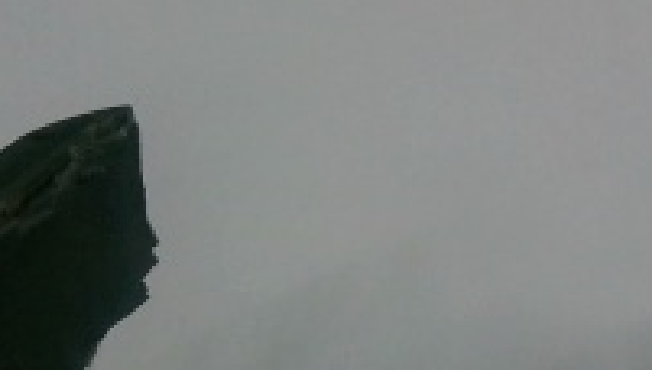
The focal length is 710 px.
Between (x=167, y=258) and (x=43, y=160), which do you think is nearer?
(x=43, y=160)

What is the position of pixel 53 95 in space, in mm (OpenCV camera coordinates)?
(-92, -31, 255)

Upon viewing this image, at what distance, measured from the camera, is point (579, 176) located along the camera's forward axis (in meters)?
0.187

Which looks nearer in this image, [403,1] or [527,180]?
[527,180]

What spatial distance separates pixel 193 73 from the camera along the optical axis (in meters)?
0.250

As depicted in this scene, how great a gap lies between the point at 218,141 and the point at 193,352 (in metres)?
0.072

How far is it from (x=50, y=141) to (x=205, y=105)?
155 millimetres

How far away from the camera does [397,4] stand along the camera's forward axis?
259mm

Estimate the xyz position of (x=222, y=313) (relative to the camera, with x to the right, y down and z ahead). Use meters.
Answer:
(-0.024, 0.031, 0.181)

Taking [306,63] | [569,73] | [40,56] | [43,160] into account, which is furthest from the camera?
[40,56]

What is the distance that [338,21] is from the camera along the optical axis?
10.12 inches

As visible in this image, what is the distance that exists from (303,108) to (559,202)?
0.286 feet

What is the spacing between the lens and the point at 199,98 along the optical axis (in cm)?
24.0

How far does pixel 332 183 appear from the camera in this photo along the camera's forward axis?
20.3cm

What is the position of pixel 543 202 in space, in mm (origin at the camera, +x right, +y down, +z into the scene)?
(58, 5, 184)

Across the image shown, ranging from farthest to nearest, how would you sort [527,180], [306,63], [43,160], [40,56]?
[40,56] → [306,63] → [527,180] → [43,160]

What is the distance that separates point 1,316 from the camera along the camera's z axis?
69 millimetres

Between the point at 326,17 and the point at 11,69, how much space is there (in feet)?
0.379

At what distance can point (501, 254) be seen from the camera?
0.176 m

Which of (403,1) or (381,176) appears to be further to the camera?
(403,1)

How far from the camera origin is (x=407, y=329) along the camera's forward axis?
0.549 feet

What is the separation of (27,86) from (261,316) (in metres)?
0.139

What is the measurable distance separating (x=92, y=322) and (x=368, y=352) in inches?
3.71
